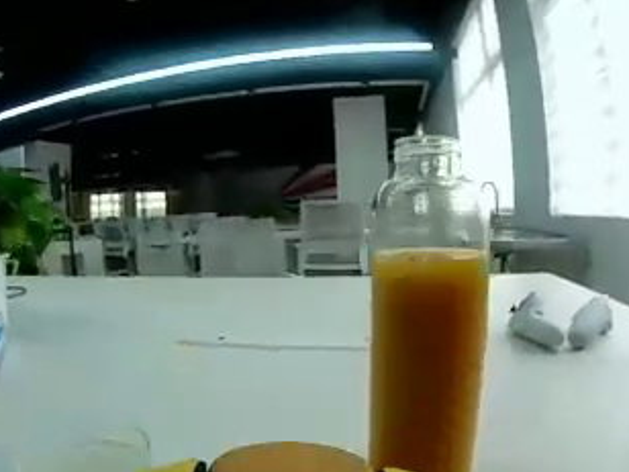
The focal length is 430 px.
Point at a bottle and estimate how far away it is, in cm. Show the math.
Pixel: (429, 244)
Opposite edges: (372, 309), (487, 309)
Apparent span = 487 - 372 = 115 px
Physical span ~ 6.1 cm
Distance from the camera = focal length * physical span / apparent span = 430 * 6.1 / 115 = 22.8 cm
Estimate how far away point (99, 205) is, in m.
4.94
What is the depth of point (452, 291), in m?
0.20
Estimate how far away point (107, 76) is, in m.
3.96
